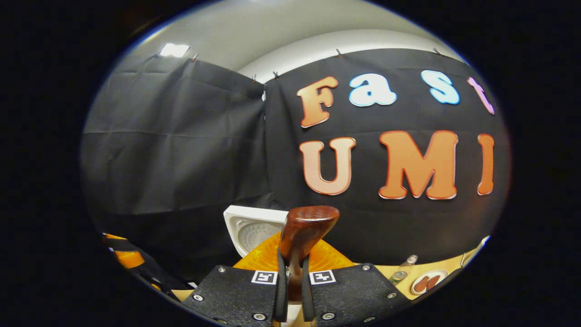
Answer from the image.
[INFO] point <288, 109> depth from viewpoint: 37.3 in
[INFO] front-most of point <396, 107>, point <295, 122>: Point <396, 107>
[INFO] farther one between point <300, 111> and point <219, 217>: Point <300, 111>
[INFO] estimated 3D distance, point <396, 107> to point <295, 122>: 24.7 in
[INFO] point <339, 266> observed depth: 2.9 in
